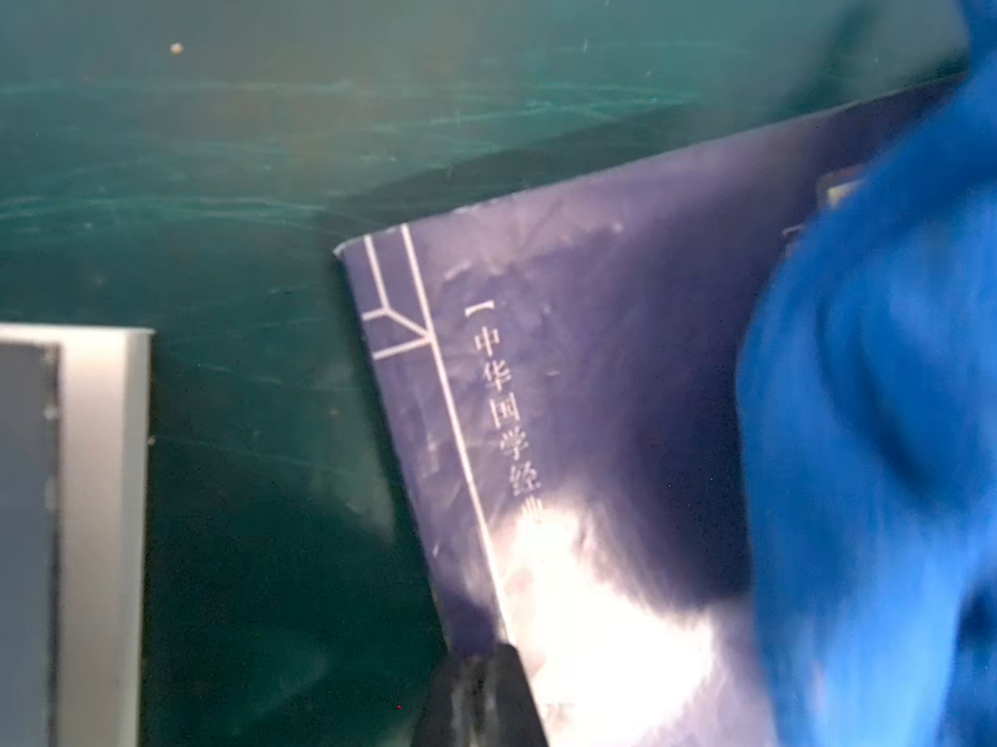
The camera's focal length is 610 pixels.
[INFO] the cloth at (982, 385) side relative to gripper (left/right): Right.
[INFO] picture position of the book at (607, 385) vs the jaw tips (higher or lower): Higher.
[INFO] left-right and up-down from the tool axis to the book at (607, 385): Right 2.0 cm, then up 3.1 cm.
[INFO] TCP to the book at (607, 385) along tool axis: 1.8 cm.
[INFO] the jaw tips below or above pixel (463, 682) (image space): Above.
